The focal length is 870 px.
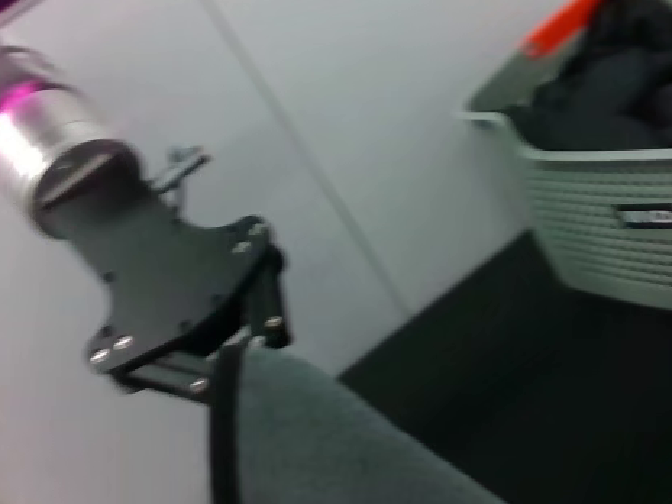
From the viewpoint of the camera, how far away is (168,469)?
2.851ft

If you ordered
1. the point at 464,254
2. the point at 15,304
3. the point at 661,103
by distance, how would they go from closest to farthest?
the point at 661,103 → the point at 15,304 → the point at 464,254

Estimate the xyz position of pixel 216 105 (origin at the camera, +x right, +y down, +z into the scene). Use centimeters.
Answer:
(-10.9, -13.4, 80.5)

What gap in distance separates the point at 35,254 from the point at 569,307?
0.471 meters

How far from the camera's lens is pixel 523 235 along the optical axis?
0.936 metres

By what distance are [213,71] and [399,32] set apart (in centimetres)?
18.9

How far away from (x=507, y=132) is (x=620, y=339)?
0.195 m

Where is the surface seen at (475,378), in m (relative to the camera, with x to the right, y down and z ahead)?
(0.125, 0.113, 0.779)

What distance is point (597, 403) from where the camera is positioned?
67.1 cm

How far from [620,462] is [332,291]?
14.25 inches

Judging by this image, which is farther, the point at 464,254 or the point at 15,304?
the point at 464,254

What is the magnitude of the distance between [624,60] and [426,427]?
0.349 m

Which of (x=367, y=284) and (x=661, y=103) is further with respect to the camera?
(x=367, y=284)

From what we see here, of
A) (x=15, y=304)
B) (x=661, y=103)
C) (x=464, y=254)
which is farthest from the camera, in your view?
(x=464, y=254)

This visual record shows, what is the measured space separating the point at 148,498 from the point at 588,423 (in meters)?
0.438

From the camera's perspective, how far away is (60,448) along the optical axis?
2.717 ft

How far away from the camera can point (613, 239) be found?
2.242 feet

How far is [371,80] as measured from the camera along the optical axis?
0.856 meters

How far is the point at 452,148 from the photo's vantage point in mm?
906

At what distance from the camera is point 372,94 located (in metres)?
0.860

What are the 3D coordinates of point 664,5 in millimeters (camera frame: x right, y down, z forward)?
(306, -231, 802)

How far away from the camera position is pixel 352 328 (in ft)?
2.984

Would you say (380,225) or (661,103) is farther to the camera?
(380,225)
